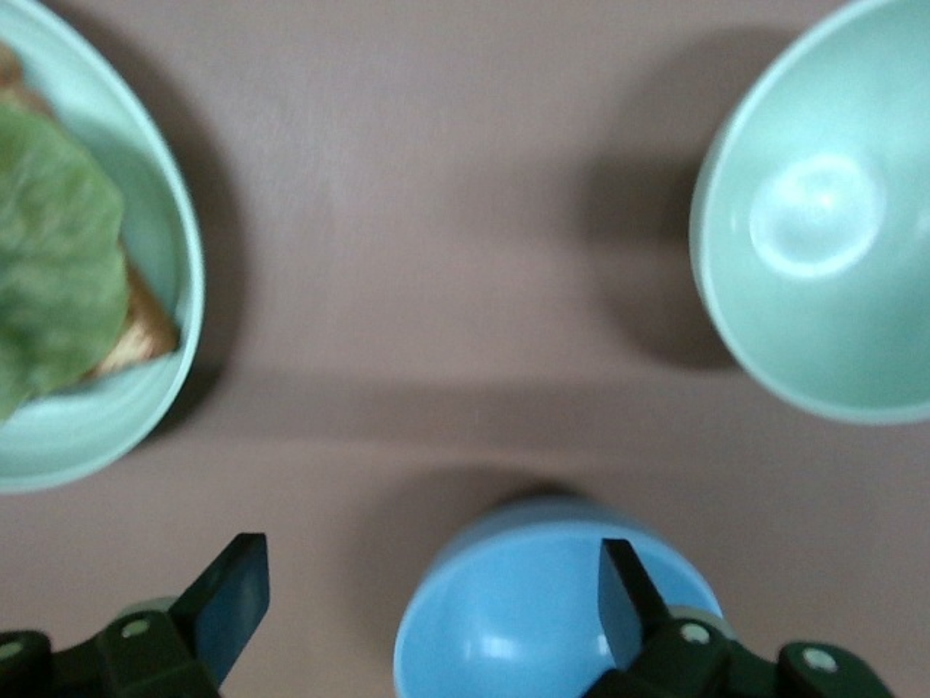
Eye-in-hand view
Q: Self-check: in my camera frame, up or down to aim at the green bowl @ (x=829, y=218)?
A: Up
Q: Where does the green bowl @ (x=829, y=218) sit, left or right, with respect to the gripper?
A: Right
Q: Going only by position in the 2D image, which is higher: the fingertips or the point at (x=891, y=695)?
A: The fingertips
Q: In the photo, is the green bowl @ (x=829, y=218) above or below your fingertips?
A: Above
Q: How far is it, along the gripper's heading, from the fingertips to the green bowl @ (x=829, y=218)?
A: 6.3 centimeters
